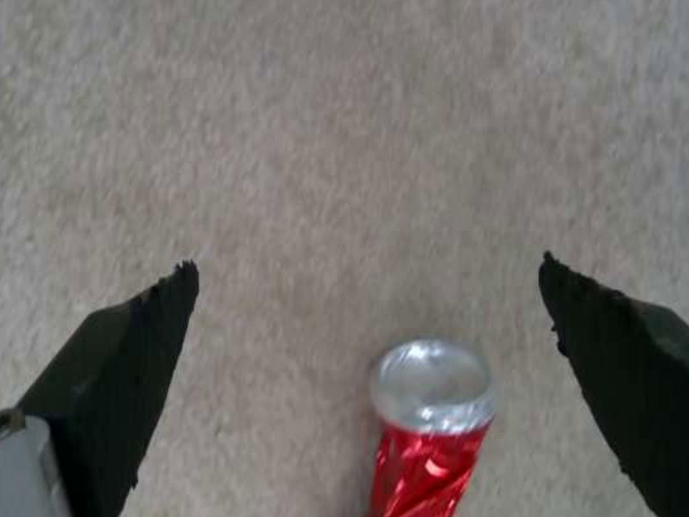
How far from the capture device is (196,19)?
0.177 meters

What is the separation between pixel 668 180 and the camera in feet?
0.845

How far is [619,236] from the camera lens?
0.251 meters

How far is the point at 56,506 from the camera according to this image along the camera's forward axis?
63 mm

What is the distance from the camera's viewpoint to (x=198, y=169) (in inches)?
7.15

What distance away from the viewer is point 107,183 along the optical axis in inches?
6.74

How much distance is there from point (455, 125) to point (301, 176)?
81 millimetres

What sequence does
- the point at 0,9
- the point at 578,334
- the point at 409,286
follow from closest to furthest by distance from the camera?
the point at 578,334 → the point at 0,9 → the point at 409,286

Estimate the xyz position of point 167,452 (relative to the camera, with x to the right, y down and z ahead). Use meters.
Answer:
(-0.081, 0.066, 0.189)

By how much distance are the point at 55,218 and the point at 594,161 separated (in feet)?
0.881

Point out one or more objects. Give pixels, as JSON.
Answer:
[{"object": "crushed red can", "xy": [424, 454]}]

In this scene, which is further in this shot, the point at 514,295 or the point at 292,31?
the point at 514,295

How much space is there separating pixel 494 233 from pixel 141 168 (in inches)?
6.79

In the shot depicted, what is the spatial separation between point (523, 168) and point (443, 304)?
7.0 cm

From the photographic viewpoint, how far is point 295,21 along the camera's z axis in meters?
0.190

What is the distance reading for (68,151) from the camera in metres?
0.167

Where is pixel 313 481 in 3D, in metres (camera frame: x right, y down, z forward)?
(-0.016, 0.084, 0.211)

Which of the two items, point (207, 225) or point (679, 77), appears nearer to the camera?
point (207, 225)
